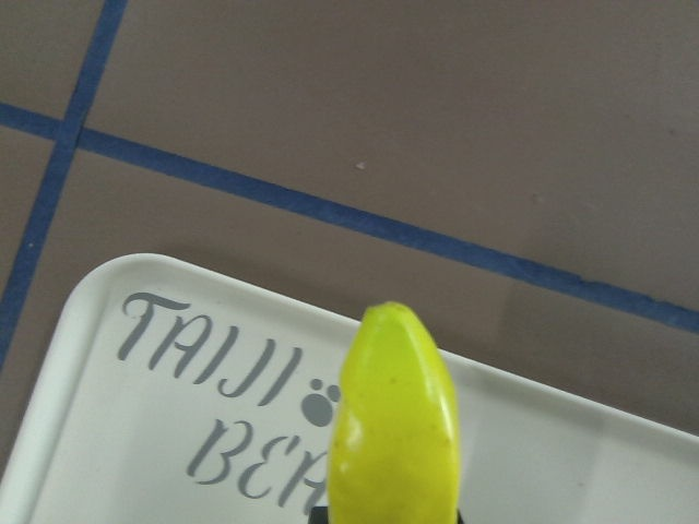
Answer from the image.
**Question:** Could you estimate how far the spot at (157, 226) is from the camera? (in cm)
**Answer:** About 22 cm.

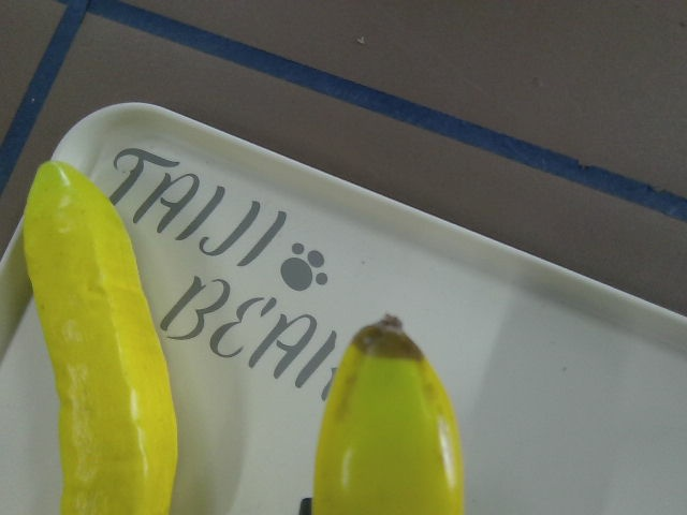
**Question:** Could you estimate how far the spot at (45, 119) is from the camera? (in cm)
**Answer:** About 22 cm.

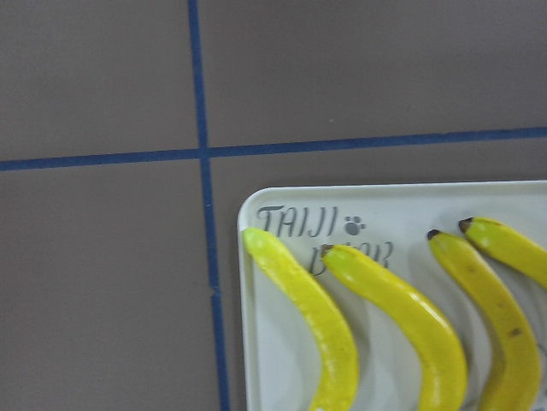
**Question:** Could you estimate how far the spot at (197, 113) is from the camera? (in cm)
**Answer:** About 40 cm.

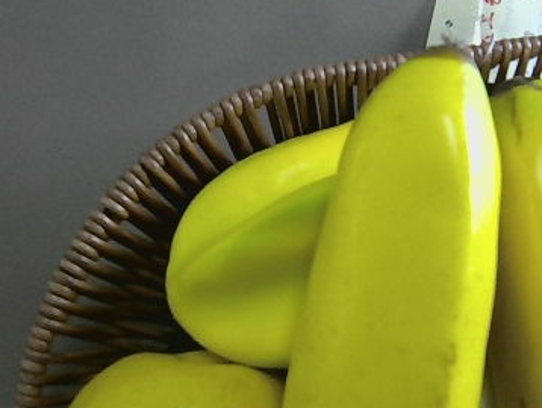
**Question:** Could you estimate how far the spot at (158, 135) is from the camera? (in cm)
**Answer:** About 25 cm.

